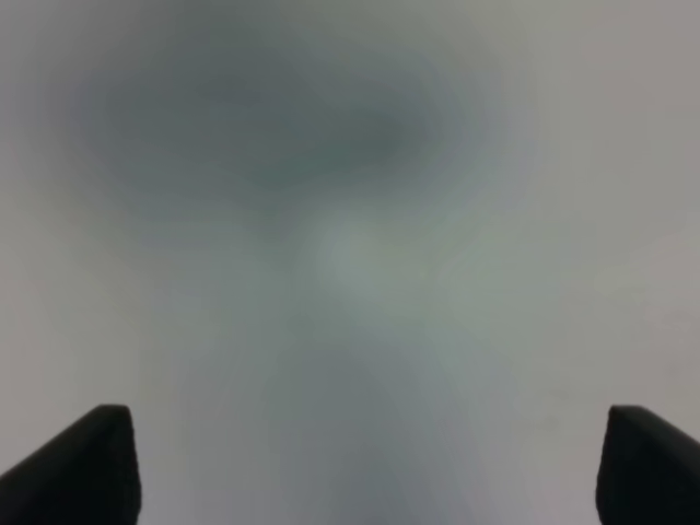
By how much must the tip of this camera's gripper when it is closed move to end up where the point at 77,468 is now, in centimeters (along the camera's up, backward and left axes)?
(0.1, 2.6, 4.4)

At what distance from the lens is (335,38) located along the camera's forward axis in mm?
231

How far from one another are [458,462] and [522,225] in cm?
11.0

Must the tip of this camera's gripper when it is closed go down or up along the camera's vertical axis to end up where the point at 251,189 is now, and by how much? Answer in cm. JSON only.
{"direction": "up", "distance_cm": 5.8}

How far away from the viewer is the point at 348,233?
10.03 inches

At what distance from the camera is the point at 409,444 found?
29.0 centimetres

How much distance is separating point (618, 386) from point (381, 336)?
114mm

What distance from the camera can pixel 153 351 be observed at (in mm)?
256

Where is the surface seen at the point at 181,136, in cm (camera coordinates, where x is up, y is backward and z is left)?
(4.6, -23.3, 6.1)

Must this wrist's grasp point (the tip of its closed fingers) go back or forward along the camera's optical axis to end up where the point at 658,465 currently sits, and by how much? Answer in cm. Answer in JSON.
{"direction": "back", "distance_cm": 2.1}

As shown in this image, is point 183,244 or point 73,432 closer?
point 73,432

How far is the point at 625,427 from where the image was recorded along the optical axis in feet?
0.370

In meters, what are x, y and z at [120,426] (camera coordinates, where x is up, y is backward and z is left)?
(-0.027, -0.113, 0.040)

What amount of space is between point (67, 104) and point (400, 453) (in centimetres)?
19.0

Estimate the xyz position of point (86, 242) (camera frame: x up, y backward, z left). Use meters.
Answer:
(0.009, -0.238, 0.096)

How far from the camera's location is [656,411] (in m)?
0.308

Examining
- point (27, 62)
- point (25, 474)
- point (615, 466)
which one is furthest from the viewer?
point (27, 62)

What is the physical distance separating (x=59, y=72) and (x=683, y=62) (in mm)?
226

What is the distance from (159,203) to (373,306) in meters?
0.091

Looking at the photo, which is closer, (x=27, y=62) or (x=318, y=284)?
(x=27, y=62)

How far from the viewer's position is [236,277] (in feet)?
0.828

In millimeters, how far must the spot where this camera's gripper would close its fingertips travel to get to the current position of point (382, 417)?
163

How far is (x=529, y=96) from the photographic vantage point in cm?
25.0

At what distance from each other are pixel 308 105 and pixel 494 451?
0.565ft

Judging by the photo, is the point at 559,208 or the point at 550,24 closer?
the point at 550,24

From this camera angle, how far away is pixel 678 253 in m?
0.284

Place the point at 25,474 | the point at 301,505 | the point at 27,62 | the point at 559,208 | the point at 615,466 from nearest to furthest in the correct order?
the point at 25,474 → the point at 615,466 → the point at 27,62 → the point at 559,208 → the point at 301,505
